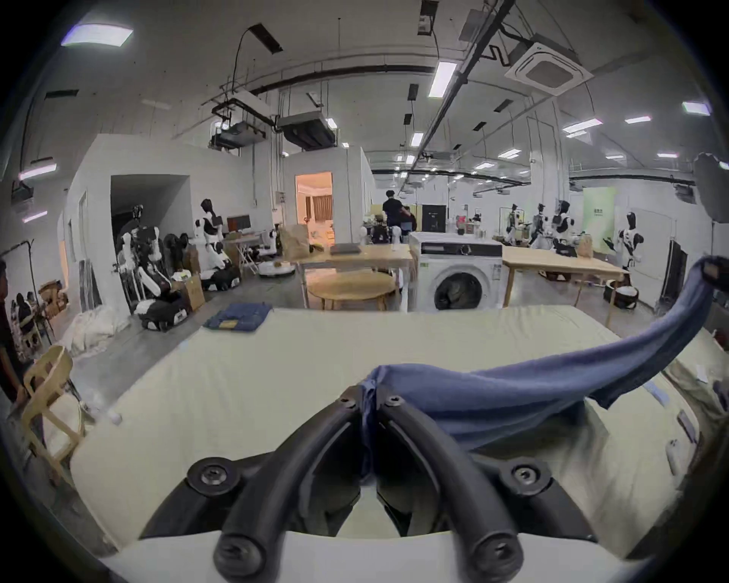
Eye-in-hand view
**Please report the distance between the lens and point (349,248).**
It's roughly 1.64 meters from the lens.

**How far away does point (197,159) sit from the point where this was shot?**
3.15 meters.

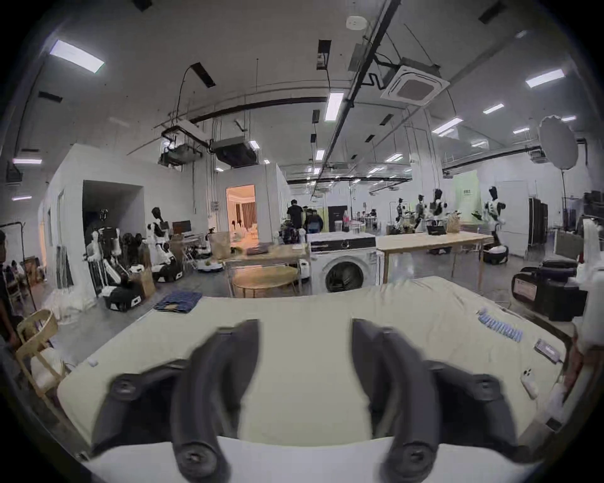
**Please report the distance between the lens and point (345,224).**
It's roughly 1.88 meters from the lens.

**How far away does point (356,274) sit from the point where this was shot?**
1.57 meters.

